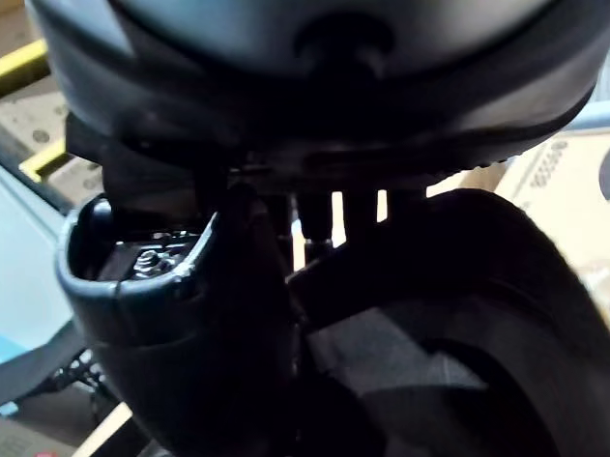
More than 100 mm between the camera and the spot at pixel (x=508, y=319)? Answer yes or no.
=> no
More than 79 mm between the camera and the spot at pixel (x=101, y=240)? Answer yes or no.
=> no
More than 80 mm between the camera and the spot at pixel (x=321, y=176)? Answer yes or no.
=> no
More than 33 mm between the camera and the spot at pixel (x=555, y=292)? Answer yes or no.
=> yes
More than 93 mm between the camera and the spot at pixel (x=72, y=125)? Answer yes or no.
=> no
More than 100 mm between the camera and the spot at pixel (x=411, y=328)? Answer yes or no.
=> no
